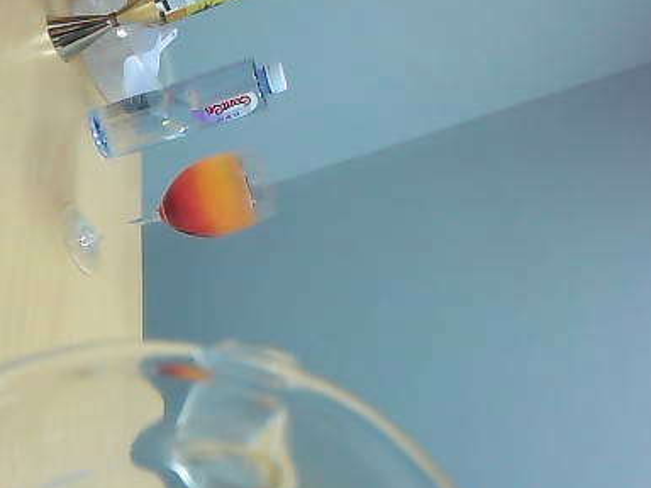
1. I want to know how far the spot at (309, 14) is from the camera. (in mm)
2195mm.
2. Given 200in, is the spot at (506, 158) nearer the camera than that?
Yep.
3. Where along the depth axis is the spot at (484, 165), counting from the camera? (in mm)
2425mm.
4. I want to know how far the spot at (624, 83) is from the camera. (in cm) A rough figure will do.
250cm.
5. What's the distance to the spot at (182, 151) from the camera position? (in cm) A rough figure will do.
246cm.
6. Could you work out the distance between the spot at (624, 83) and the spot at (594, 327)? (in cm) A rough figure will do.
93cm.
